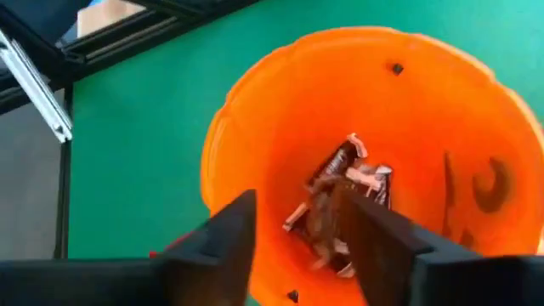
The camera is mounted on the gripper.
The approach depth from the fingertips to the orange bucket located at <383, 127> is about 14.0 cm.
To be in line with the orange bucket located at <383, 127>, the fingertips should slide 8.4 cm right.
